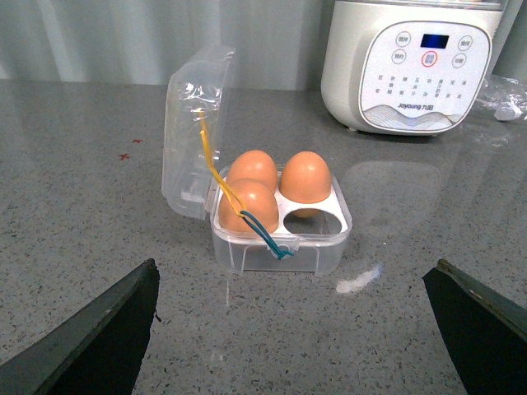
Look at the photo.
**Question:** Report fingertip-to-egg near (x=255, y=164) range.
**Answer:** Approximately 16 cm.

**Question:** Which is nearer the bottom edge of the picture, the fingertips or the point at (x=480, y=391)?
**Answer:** The point at (x=480, y=391).

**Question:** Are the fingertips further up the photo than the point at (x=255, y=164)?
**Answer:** No.

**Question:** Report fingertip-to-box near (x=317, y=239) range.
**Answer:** Approximately 12 cm.

